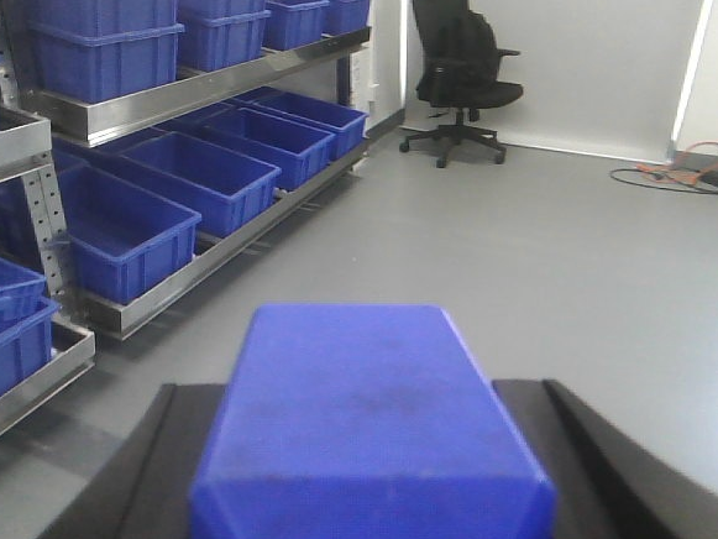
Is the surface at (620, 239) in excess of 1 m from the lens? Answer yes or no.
yes
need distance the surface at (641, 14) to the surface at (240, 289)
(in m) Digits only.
2.63
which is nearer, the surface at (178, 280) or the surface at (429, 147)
surface at (178, 280)
